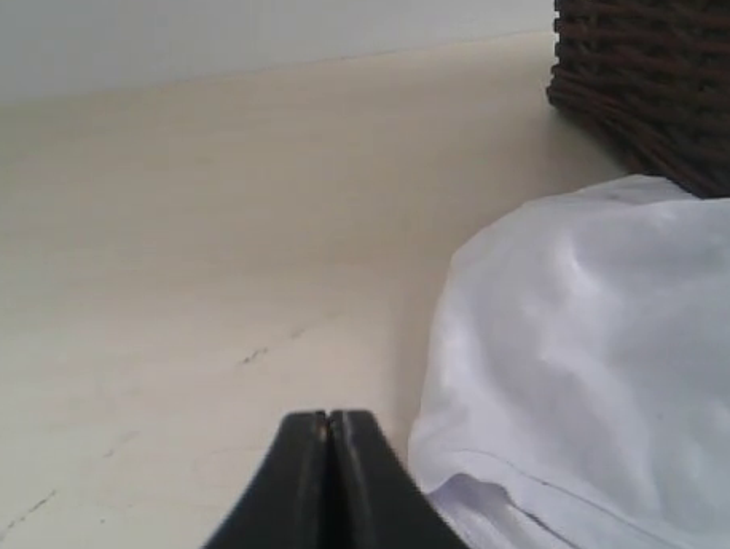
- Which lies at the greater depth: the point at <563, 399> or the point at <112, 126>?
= point at <112, 126>
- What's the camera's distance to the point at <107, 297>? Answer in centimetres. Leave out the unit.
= 42.2
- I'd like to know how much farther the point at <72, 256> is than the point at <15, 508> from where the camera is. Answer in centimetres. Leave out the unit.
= 14.2
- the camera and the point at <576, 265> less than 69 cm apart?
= Yes.
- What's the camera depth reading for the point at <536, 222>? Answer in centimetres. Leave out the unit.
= 37.9
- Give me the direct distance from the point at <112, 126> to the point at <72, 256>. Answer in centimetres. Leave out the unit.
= 17.3
